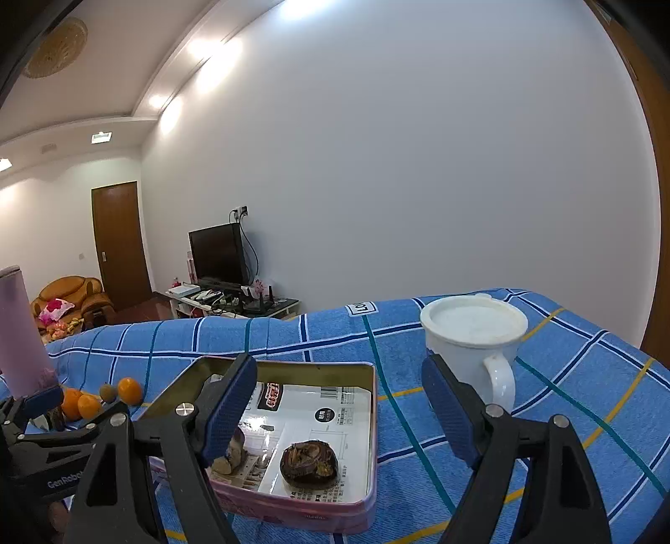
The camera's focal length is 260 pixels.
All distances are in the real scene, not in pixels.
### how far is it pixel (305, 275) to pixel (540, 334)
~138.6 cm

### Give me the range from the camera to pixel (354, 335).
~30.2 cm

### Estimate the camera's range to pixel (540, 334).
~24.2 cm

### Is pixel (403, 338) more than 14 cm from where the picture was taken?
yes

### Less than 56 cm from the camera: is that where pixel (419, 345) is?
yes

### What's the distance between pixel (403, 338) and pixel (354, 335)?
~5.9 cm

### Give me the depth of pixel (235, 210).
~176.0 cm

